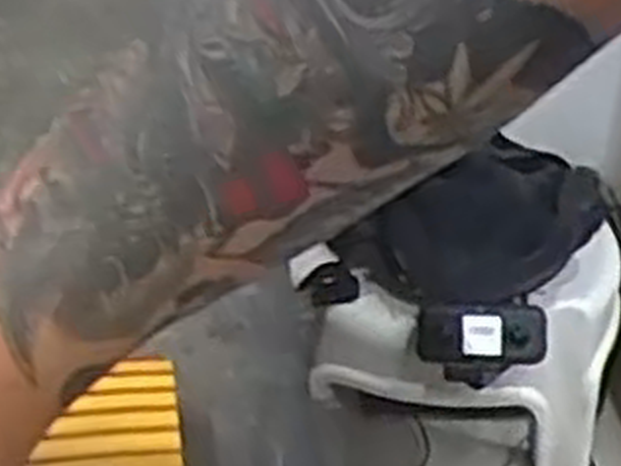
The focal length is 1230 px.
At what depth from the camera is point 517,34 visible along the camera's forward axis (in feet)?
0.978

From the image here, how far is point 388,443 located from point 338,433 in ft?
0.211

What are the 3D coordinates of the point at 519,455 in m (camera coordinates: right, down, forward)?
(0.259, 0.276, 1.528)

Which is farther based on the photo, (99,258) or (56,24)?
(56,24)

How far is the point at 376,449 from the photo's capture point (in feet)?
5.203

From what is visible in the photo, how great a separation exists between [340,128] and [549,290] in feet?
2.584

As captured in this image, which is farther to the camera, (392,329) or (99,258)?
(392,329)

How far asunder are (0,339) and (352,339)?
2.384ft

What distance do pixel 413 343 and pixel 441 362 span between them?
32mm

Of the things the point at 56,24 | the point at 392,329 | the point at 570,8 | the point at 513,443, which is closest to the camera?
the point at 570,8

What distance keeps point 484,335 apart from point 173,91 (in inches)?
28.30

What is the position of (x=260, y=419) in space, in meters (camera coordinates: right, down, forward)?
(-0.020, 0.075, 0.491)

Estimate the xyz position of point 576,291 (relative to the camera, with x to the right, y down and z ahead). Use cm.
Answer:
(22.9, 5.1, 107.6)

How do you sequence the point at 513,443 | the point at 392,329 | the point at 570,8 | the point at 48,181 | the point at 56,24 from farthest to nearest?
the point at 513,443
the point at 392,329
the point at 56,24
the point at 48,181
the point at 570,8

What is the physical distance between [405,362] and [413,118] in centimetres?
75.2

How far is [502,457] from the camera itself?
1.527 m

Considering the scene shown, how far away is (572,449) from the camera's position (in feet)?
3.787

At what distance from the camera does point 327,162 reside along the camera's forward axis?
0.312 meters

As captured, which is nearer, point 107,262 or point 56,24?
point 107,262

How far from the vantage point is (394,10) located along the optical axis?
293 mm

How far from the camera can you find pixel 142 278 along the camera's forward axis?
0.325m

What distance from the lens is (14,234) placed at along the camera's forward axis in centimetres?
33.1

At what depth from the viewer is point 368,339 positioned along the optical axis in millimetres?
1046
